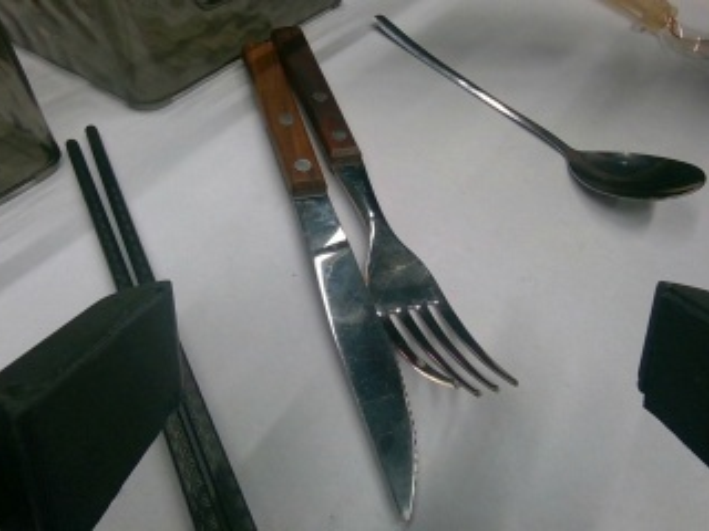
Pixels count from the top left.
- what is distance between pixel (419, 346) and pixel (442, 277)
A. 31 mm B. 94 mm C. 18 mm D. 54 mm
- A
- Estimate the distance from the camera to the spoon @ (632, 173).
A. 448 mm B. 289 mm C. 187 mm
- C
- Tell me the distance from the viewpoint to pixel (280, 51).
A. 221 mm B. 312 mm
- A
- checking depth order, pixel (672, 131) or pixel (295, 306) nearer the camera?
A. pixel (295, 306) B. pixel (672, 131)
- A
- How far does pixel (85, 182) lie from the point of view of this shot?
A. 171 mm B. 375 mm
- A
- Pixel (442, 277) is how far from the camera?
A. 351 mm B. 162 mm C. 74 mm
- B
